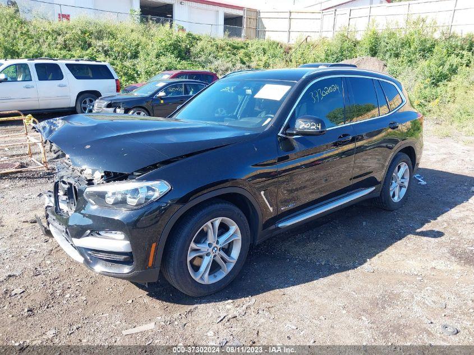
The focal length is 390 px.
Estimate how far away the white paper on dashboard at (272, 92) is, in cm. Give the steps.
Edges: (254, 97), (291, 86)
Physical size ≈ 40.2 cm
Size in pixels = √((291 - 254)² + (97 - 86)²) = 39 px
Distance from the camera = focal length · physical size / size in pixels = 390 · 40.2 / 39 = 402.0 cm
